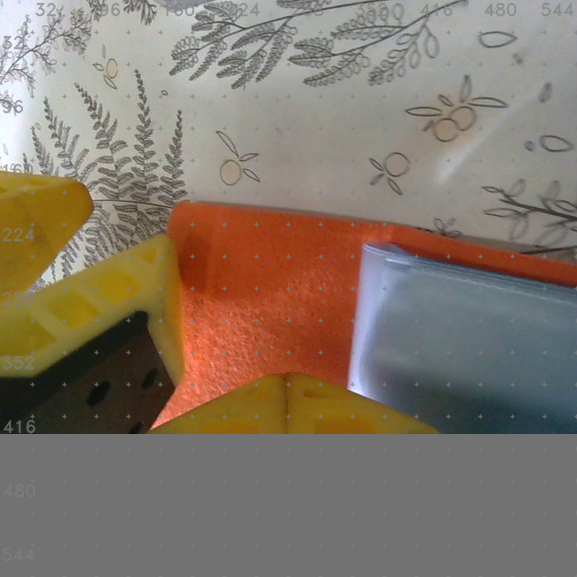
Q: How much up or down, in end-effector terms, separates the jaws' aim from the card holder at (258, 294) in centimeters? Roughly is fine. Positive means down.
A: -1
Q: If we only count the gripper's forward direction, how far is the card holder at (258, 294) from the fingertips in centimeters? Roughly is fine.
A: 3
